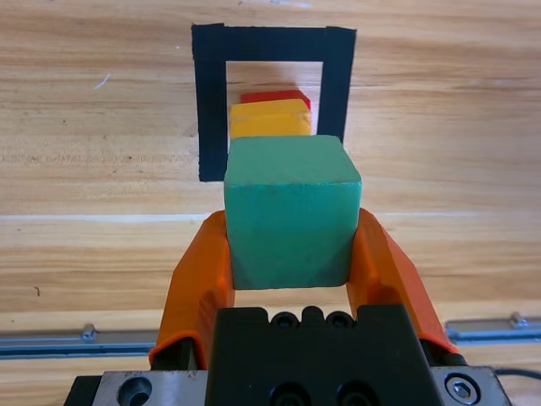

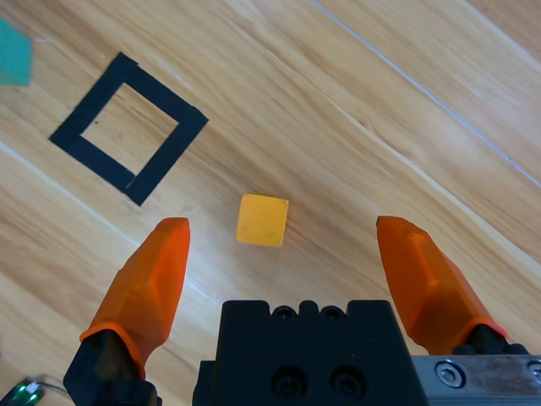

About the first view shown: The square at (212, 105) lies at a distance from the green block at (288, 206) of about 15.9 centimetres.
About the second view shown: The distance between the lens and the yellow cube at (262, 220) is 28.9 centimetres.
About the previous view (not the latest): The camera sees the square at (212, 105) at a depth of 24.4 centimetres.
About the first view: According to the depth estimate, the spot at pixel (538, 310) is 34.9 centimetres from the camera.
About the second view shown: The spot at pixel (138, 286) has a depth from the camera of 9.8 centimetres.
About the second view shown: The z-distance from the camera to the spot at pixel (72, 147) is 29.7 centimetres.
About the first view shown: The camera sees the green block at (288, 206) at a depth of 10.5 centimetres.
